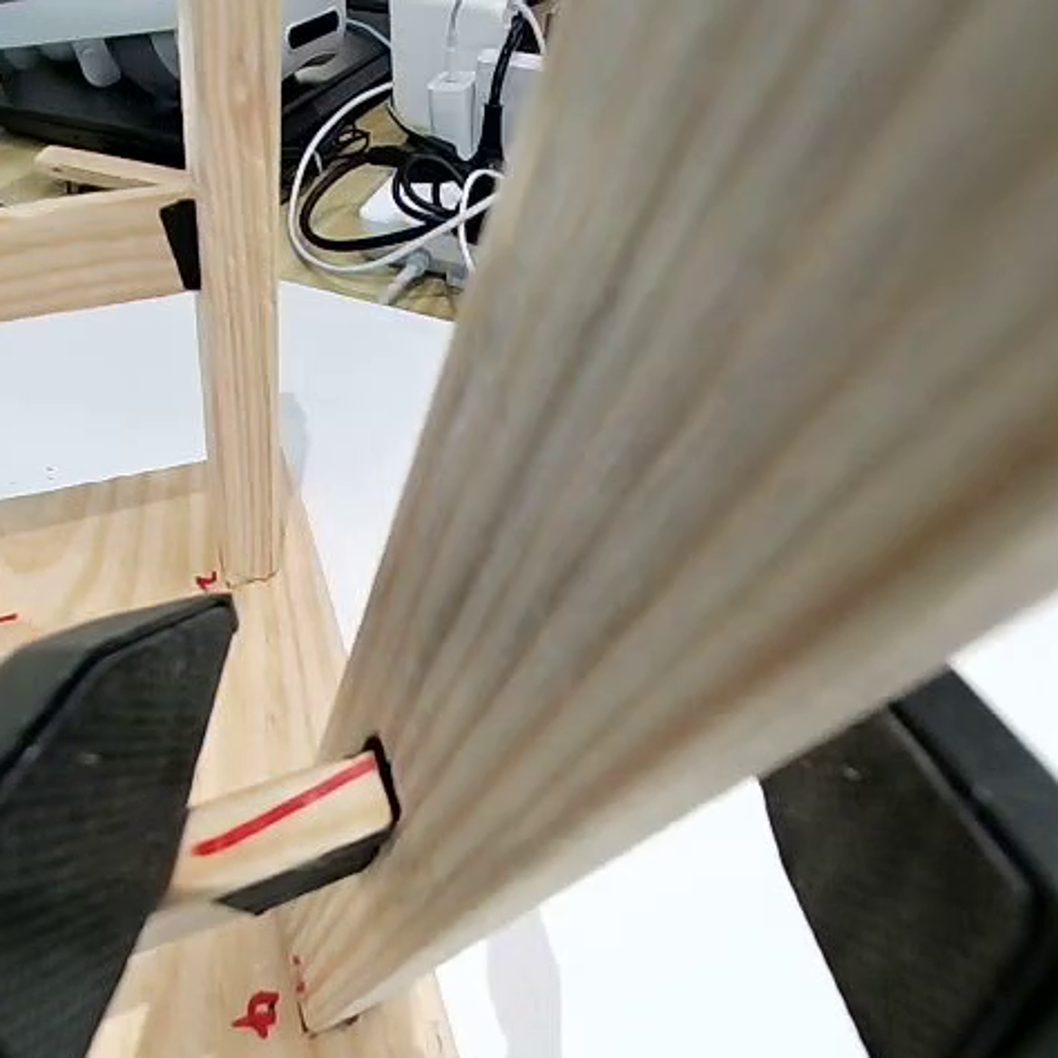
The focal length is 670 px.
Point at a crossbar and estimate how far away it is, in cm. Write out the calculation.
Pixel: (266, 838)
Endpoints: (235, 793), (274, 903)
Size in the image = √((274 − 235)² + (903 − 793)²) = 117 px
Actual size ≈ 1.5 cm
Depth = focal length × actual size / size in the image = 670 × 1.5 / 117 = 8.6 cm
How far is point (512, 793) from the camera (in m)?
0.068
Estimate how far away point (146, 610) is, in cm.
8.6
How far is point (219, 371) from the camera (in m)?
0.185
